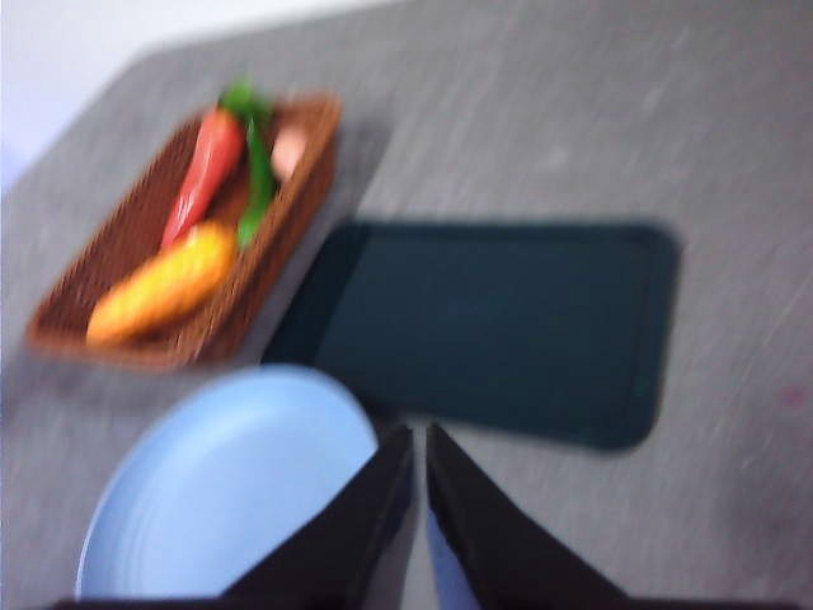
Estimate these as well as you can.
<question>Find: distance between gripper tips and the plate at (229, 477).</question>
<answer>27.9 cm</answer>
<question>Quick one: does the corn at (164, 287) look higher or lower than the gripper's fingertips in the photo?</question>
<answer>Higher</answer>
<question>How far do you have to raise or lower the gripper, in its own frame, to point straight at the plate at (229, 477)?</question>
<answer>Down: 16.2 cm</answer>
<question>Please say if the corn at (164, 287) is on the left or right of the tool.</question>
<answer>Left</answer>
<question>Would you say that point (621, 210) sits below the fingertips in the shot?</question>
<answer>No</answer>
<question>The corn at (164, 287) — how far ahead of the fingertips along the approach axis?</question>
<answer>32.0 cm</answer>
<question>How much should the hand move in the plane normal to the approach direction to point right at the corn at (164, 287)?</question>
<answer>Left: 19.7 cm and down: 7.9 cm</answer>
